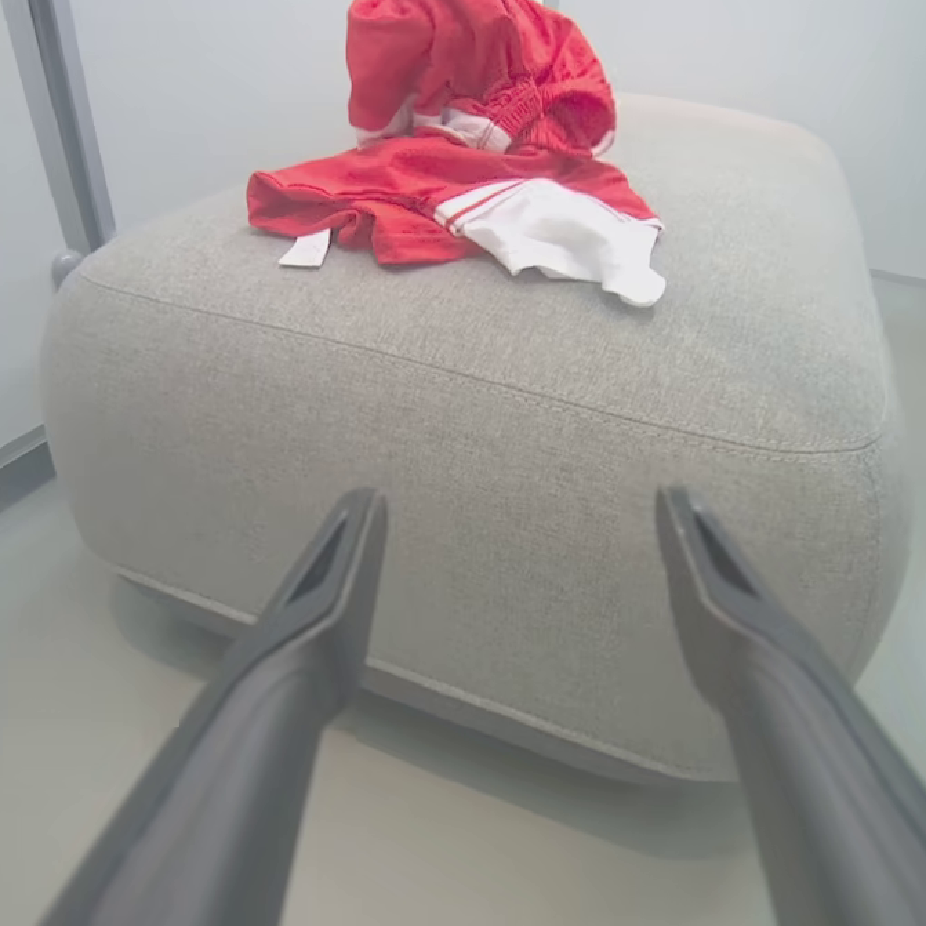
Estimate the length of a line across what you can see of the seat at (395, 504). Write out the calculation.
Physical span: about 54.2 cm
Edges: (116, 571), (896, 385)
Span in pixels = sqrt((896 - 116)^2 + (571 - 385)^2) = 802 px
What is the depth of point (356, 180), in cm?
40.8
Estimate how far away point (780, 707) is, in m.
0.07
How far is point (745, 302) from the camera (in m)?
0.40
